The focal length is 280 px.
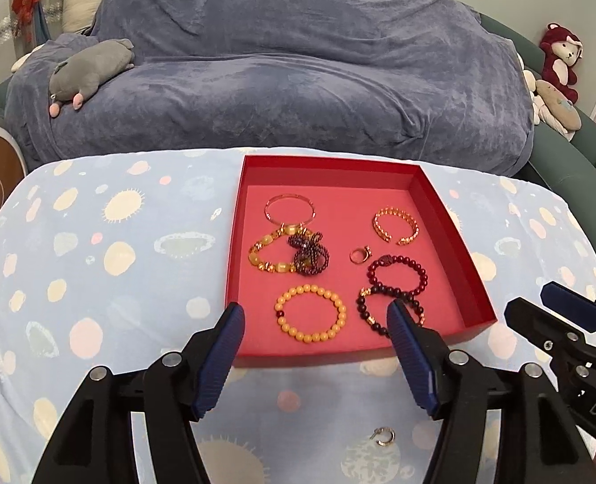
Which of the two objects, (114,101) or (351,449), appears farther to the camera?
(114,101)

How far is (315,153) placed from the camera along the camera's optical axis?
1.397 feet

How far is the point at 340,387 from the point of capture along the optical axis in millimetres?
212

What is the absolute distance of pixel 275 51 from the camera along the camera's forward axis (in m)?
0.926

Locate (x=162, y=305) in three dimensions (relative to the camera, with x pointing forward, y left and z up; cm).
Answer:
(24.5, 13.6, -6.4)

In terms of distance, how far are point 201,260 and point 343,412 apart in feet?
0.679

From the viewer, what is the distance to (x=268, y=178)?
14.00 inches

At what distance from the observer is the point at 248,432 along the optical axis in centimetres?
18.2

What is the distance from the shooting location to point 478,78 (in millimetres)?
853

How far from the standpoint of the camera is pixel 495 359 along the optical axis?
8.76 inches

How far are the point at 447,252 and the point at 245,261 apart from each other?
23.1 cm

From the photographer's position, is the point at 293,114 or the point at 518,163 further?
the point at 518,163

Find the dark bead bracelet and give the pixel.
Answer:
(369,311)

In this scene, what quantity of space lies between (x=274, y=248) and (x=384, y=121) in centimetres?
69.0

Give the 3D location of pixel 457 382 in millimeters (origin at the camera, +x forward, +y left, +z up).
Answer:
(66, -48, -44)

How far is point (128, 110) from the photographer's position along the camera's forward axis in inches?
26.89

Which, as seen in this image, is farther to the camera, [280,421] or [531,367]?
[280,421]

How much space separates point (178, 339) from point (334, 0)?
1.311 meters
